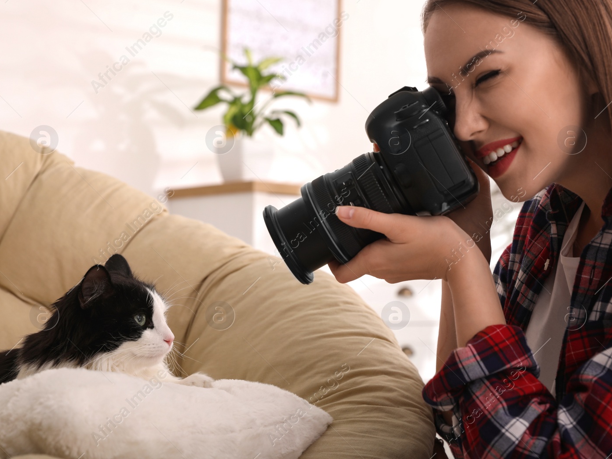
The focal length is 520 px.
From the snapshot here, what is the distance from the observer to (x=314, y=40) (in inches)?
99.3

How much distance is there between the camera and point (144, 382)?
0.56 metres

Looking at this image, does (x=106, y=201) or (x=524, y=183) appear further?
(x=106, y=201)

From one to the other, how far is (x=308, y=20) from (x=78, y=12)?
3.40ft

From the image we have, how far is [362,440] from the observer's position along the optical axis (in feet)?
2.14

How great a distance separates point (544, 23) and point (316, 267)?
0.42m

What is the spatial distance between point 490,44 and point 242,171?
1414mm

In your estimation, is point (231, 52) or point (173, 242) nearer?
point (173, 242)

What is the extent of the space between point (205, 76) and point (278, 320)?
5.23 feet

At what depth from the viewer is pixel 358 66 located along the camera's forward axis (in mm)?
2668

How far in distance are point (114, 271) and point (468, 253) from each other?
0.47m

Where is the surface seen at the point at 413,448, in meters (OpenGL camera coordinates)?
(0.14, -0.28, -0.67)

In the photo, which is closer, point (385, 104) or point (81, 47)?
point (385, 104)

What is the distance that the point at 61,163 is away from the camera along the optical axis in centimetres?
131

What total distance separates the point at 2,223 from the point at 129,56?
42.6 inches

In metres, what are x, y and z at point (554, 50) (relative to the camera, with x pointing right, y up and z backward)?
(0.30, 0.22, -0.64)

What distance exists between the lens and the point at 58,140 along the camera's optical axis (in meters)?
1.92

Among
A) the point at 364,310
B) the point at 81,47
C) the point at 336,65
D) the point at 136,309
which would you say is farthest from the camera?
the point at 336,65

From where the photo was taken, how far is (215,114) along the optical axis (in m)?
2.28

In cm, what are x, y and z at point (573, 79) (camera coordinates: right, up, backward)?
(33, 19, -65)

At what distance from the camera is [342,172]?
2.33 ft

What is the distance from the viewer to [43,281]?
1.06m

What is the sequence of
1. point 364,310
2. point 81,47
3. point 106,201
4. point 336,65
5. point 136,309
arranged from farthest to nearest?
point 336,65 → point 81,47 → point 106,201 → point 364,310 → point 136,309
